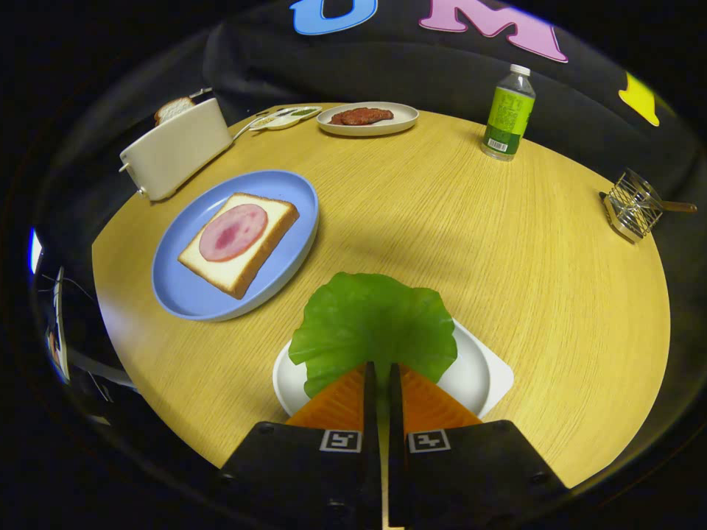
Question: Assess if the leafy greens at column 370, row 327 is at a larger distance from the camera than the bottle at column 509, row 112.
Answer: no

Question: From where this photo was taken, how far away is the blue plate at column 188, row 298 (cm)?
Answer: 20.7 centimeters

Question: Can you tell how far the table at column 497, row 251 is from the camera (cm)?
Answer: 21.1 centimeters

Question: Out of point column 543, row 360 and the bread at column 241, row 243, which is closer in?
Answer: point column 543, row 360

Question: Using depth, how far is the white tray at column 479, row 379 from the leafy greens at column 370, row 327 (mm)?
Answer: 89 millimeters

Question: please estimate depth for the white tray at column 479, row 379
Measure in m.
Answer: 0.134 meters

